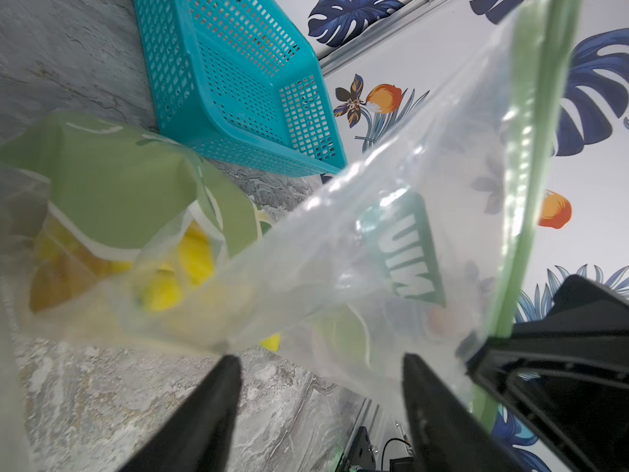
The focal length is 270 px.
Which way should you move, and how far in each direction, so you point directly at the teal basket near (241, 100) in centimeters? A rough figure will do.
Answer: 14 left; 5 up
The teal basket: how far in front of the fingers, along the direction the hand points in centimeters? A rough figure will do. Number only.
Answer: 42
